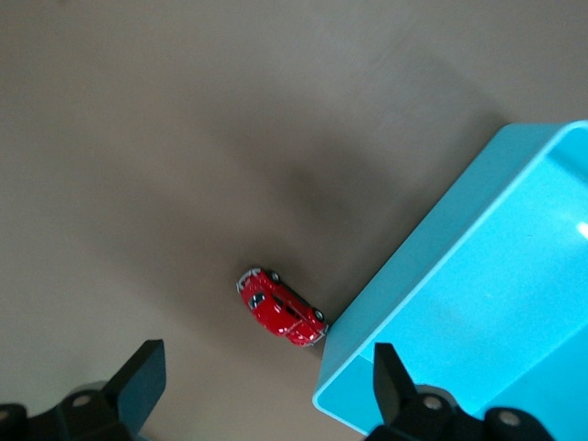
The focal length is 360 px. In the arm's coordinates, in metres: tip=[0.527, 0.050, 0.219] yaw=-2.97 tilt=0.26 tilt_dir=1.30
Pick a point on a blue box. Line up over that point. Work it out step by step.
Blue box: pixel (479, 302)
Going straight down, the gripper lands at: (307, 205)
Gap right in the picture ≈ 0.190 m
Gap up in the picture ≈ -0.108 m
Picture right, in the arm's axes = (cos(yaw), sin(yaw)) = (cos(-2.97), sin(-2.97)) = (-0.985, -0.171)
Picture up, in the arm's axes = (-sin(yaw), cos(yaw)) = (0.171, -0.985)
Move = gap right × picture right + gap up × picture up = 0.190 × (-0.985, -0.171) + (-0.108) × (0.171, -0.985) = (-0.206, 0.074) m
Target = tip + move = (0.527, 0.050) + (-0.206, 0.074) = (0.321, 0.124) m
Distance to move = √((-0.206)² + 0.074²) = 0.219 m
Lined up already (within 0.02 m)? 0.219 ≥ 0.02, so no
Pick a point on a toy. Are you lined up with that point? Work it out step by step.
Toy: pixel (278, 308)
Going straight down, the gripper lands at: (307, 205)
Gap right in the picture ≈ -0.028 m
Gap up in the picture ≈ -0.105 m
Picture right, in the arm's axes = (cos(yaw), sin(yaw)) = (cos(-2.97), sin(-2.97)) = (-0.985, -0.171)
Picture up, in the arm's axes = (-sin(yaw), cos(yaw)) = (0.171, -0.985)
Move = gap right × picture right + gap up × picture up = -0.028 × (-0.985, -0.171) + (-0.105) × (0.171, -0.985) = (0.010, 0.108) m
Target = tip + move = (0.527, 0.050) + (0.010, 0.108) = (0.537, 0.158) m
Distance to move = √(0.010² + 0.108²) = 0.108 m
Lined up (within 0.02 m)? 0.108 ≥ 0.02, so no
